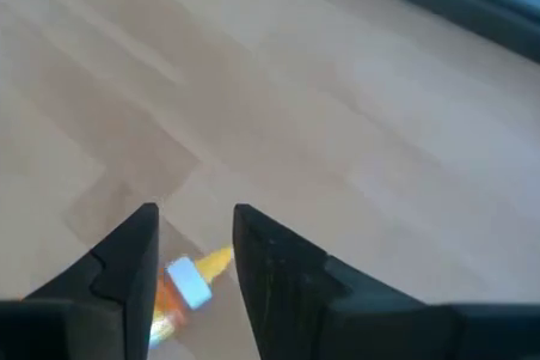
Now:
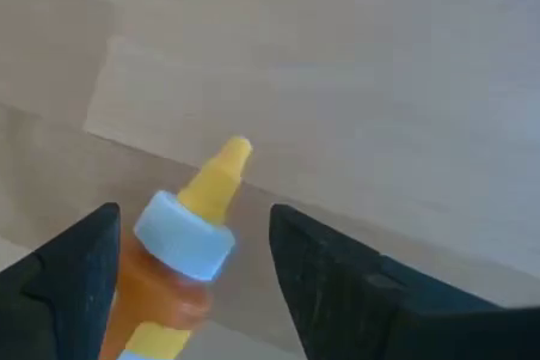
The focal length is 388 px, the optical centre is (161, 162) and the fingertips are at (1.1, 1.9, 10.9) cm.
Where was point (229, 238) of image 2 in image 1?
[209, 292]
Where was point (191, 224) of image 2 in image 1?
[197, 273]
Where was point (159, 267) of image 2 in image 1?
[174, 289]
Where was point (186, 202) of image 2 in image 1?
[198, 263]
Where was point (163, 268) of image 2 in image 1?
[175, 291]
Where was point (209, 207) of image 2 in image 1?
[205, 276]
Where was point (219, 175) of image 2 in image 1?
[214, 264]
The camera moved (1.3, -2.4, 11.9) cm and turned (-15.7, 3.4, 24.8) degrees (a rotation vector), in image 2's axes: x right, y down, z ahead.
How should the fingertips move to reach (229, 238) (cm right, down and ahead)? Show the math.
In image 1: (209, 292)
Lens distortion: small
Without the rotation = (209, 292) rotated by (15.7, -3.4, -24.8) degrees = (210, 158)
Parallax in y = 158 - 238 = -80 px
Pixels from centre = 158 - 162 = -4 px
Depth = (focal length · move down - pixels from centre · move ahead) / parallax = (388 · (-2.4) - (-4) · 11.9) / (-80) = (-931.2 - (-47.6)) / (-80) = -883.6 / (-80) = 11.0 cm
Right of the camera = (x - centre x) · depth / focal length = (229 - 161) · 11.0 / 388 = 1.9 cm
Down from the camera = (y - centre y) · depth / focal length = (238 - 162) · 11.0 / 388 = 2.2 cm
Offset = (right, down, depth) - fingertips = (1.9, 2.2, 11.0) - (1.1, 1.9, 10.9) = (0.8, 0.3, 0.1) cm
Between the fingers? yes
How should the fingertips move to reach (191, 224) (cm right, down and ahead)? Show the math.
In image 1: (197, 273)
Lens distortion: small
Without the rotation = (197, 273) rotated by (15.7, -3.4, -24.8) degrees = (193, 147)
Parallax in y = 147 - 224 = -77 px
Pixels from centre = 147 - 162 = -15 px
Depth = (focal length · move down - pixels from centre · move ahead) / parallax = (388 · (-2.4) - (-15) · 11.9) / (-77) = (-931.2 - (-178.5)) / (-77) = -752.7 / (-77) = 9.8 cm
Right of the camera = (x - centre x) · depth / focal length = (191 - 161) · 9.8 / 388 = 0.8 cm
Down from the camera = (y - centre y) · depth / focal length = (224 - 162) · 9.8 / 388 = 1.6 cm
Offset = (right, down, depth) - fingertips = (0.8, 1.6, 9.8) - (1.1, 1.9, 10.9) = (-0.3, -0.3, -1.1) cm
Between the fingers? yes
